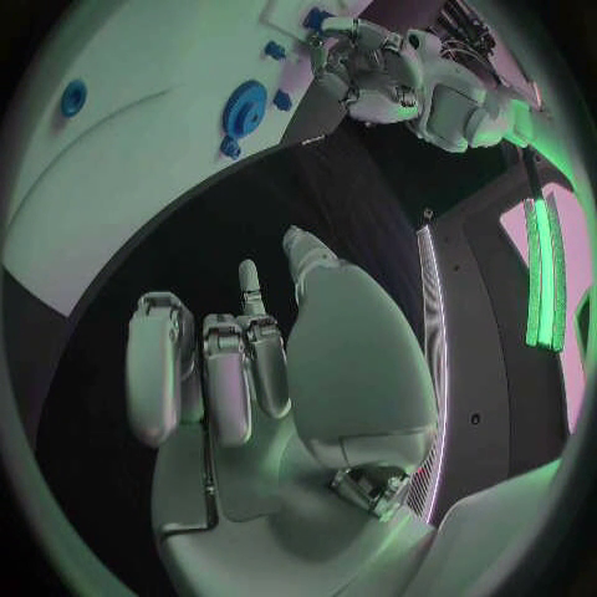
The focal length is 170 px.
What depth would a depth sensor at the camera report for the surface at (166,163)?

The surface at (166,163) appears at a camera distance of 110 mm.

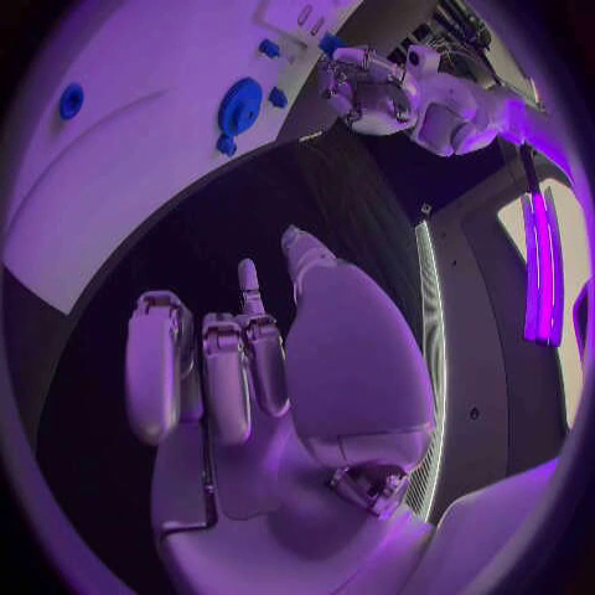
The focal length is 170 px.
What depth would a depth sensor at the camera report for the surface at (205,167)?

The surface at (205,167) appears at a camera distance of 178 mm.

